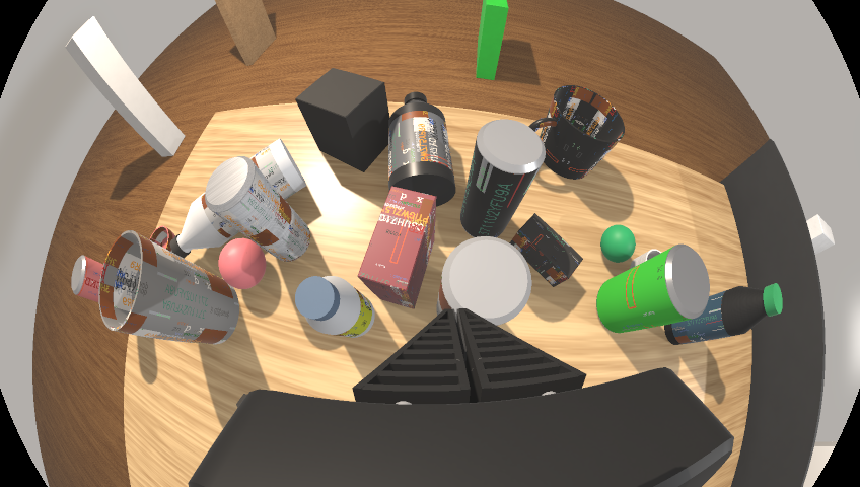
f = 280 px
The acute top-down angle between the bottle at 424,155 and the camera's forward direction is 5°.
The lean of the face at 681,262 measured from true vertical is 90°.
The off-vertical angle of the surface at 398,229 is 90°.
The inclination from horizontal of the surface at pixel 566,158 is 86°.
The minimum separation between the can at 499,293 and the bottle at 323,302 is 62 mm.
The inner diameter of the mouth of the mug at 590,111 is 92 mm.
